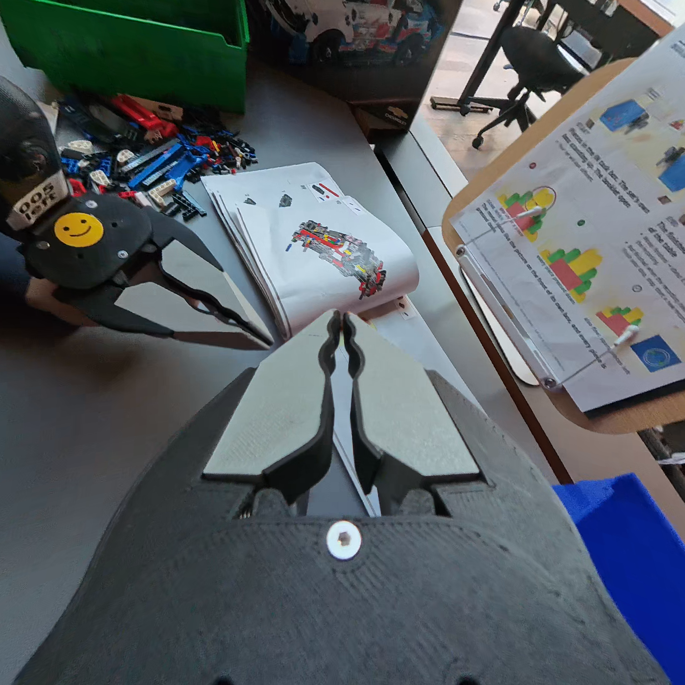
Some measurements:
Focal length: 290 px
### Point (428, 237) closer than 200 millimetres to the lens? Format: JSON
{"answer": false}

### Point (407, 411) closer than 50 millimetres to the lens? Format: JSON
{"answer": false}

### Point (115, 71) closer than 300 millimetres to the lens? Format: JSON
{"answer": false}

### Point (466, 461) closer than 200 millimetres to the lens? Format: JSON
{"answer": true}

### Point (637, 631) closer than 600 millimetres to the lens? Format: JSON
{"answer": true}

### Point (285, 322) closer than 430 millimetres to the lens? Format: JSON
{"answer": true}

### please estimate depth for point (27, 326)
Report lengths in millimeters. Format: JSON
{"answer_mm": 291}

### How far is it from point (428, 237) over to point (407, 411)? Report lengths in millimeters. Format: JSON
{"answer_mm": 474}

